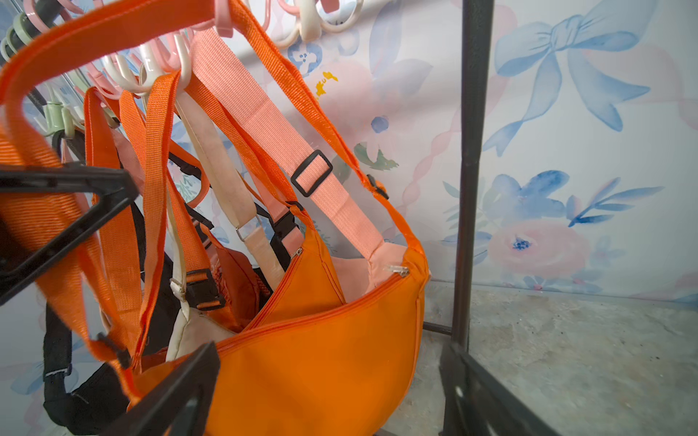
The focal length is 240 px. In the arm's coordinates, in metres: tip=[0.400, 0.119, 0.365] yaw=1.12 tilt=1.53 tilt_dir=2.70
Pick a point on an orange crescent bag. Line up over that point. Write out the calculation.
Orange crescent bag: at (321, 358)
Spot straight below the gripper: below the picture
Offset right in the picture ≈ -0.064 m
Offset up in the picture ≈ 0.118 m
Picture right, in the arm's axes = (cos(yaw), sin(yaw)) = (cos(1.12), sin(1.12)) = (0.436, 0.900)
Picture up, in the arm's axes = (-sin(yaw), cos(yaw)) = (-0.900, 0.436)
Move = offset right · picture right + offset up · picture up = -0.064 · (0.436, 0.900) + 0.118 · (-0.900, 0.436) = (-0.134, -0.006) m
Target = tip + move = (0.400, 0.119) + (-0.134, -0.006) = (0.266, 0.113) m
Distance to move = √((-0.134)² + (-0.006)²) = 0.134 m
Lined up already (within 0.02 m)? 0.134 ≥ 0.02, so no
